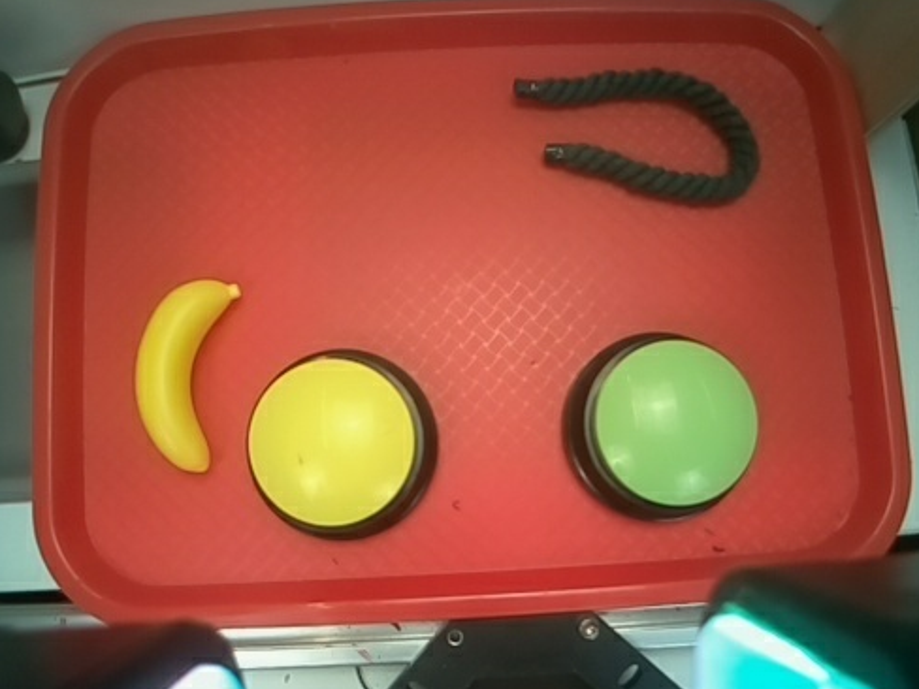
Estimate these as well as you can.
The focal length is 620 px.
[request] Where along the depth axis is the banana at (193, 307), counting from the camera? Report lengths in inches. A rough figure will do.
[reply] The depth is 11 in.
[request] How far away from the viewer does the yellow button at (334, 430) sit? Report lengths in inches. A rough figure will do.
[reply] It's 10 in away.
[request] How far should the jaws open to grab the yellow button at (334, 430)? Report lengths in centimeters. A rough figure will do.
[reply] I'd say 7 cm.
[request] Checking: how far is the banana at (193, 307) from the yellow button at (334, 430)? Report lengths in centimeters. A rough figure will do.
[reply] About 9 cm, straight-line.
